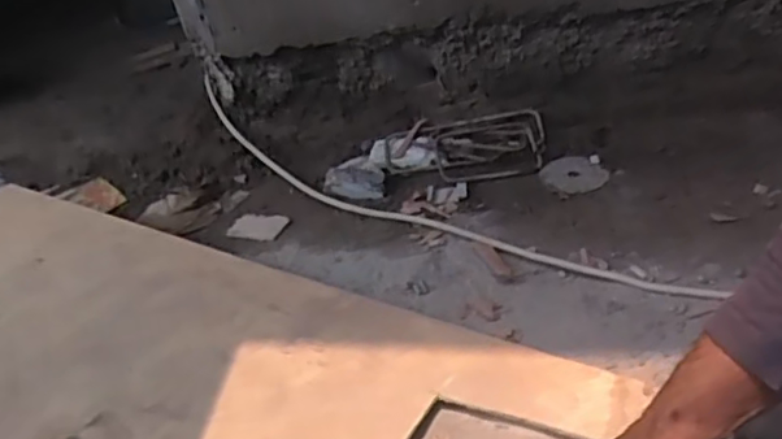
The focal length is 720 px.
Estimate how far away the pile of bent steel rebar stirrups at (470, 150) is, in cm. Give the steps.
Endpoints: (374, 145), (544, 127)
True size ≈ 26.3 cm
Size in pixels = √((544 − 374)² + (145 − 127)²) = 171 px
Depth = focal length × true size / size in pixels = 720 × 26.3 / 171 = 110.7 cm
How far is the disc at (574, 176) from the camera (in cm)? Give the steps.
Endpoints: (541, 181), (608, 171)
True size ≈ 9.8 cm
Size in pixels = √((608 − 541)² + (181 − 171)²) = 68 px
Depth = focal length × true size / size in pixels = 720 × 9.8 / 68 = 103.8 cm
